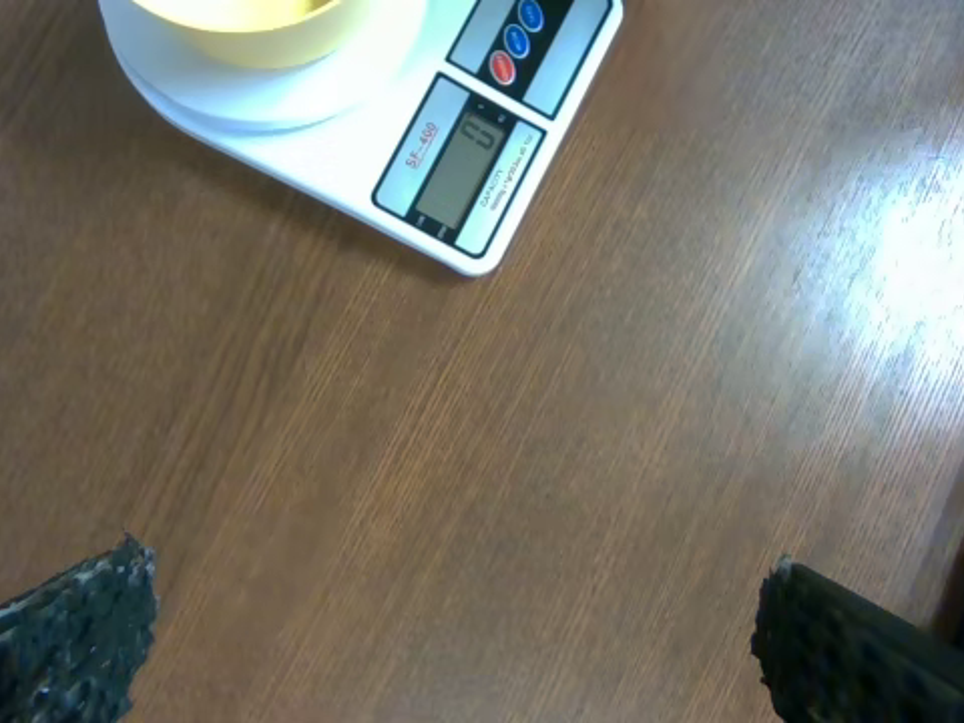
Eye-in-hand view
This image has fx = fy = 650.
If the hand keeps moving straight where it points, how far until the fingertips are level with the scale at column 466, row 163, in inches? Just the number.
9

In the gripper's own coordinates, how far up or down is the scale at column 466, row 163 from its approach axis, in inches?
1 up

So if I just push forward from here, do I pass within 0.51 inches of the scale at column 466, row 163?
no

